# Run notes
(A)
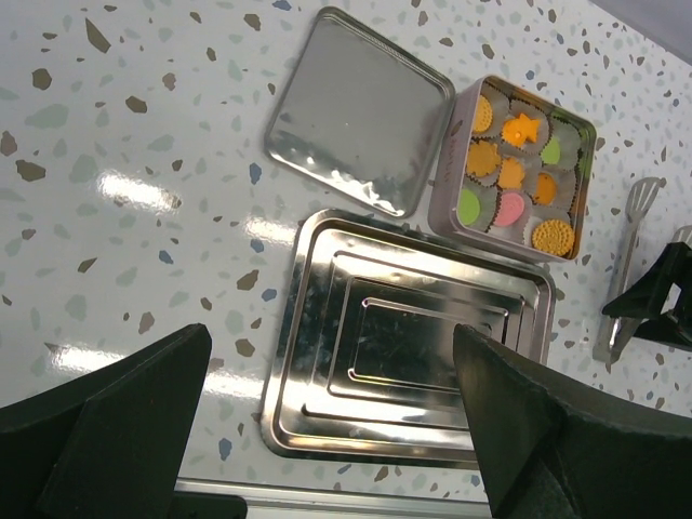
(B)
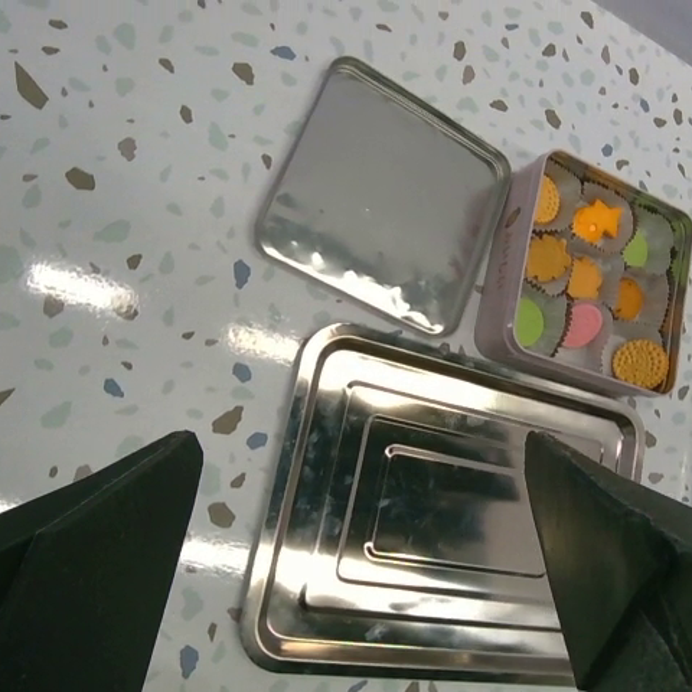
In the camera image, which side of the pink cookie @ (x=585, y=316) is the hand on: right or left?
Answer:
left
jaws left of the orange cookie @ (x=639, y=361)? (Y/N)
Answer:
Y
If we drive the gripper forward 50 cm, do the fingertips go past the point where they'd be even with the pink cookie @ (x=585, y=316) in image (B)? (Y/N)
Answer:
Y
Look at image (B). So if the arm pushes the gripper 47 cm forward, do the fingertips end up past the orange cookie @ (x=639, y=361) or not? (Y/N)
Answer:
Y
